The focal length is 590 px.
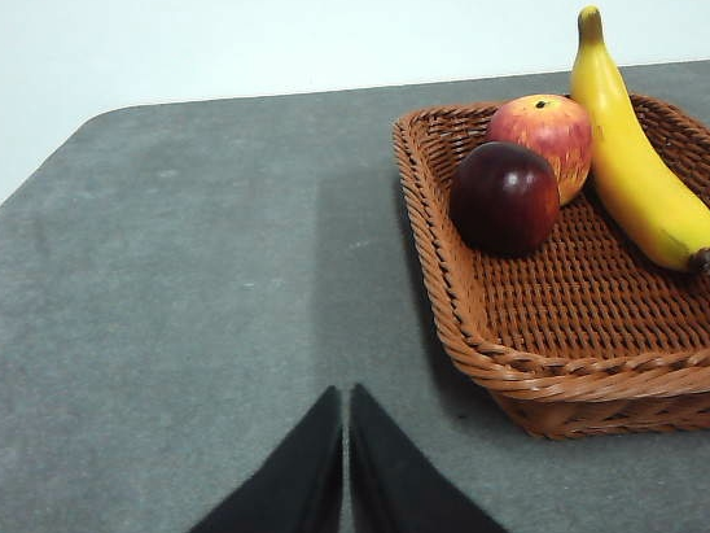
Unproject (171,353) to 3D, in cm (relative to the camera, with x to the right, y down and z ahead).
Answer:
(-9.9, 4.7, 31.9)

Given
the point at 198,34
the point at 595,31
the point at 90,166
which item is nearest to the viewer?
the point at 595,31

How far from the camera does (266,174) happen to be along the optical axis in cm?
50.8

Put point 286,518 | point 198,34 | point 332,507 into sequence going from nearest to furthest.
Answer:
point 286,518, point 332,507, point 198,34

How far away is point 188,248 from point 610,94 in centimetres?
30.1

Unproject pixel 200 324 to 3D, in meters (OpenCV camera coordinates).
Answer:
(-0.089, 0.034, 0.339)

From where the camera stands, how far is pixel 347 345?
12.43 inches

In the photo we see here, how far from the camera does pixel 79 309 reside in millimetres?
357

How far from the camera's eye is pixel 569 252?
0.359m

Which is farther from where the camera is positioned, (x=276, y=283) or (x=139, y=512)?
(x=276, y=283)

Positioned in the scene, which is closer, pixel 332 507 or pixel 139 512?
pixel 332 507

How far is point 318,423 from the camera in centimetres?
10.3

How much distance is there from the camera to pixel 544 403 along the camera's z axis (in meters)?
0.231

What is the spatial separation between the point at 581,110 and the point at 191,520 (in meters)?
0.323

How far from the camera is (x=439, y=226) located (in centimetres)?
29.5

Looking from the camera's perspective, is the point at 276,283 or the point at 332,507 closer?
the point at 332,507

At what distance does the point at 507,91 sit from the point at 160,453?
0.547m

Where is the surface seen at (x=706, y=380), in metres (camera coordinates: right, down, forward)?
(0.119, 0.039, 0.202)

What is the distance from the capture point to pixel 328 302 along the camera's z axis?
34.8 centimetres

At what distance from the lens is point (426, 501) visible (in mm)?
79

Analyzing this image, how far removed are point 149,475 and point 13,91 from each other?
1.955 ft

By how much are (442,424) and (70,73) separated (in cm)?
61.5

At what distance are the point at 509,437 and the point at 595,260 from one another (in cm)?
14.2
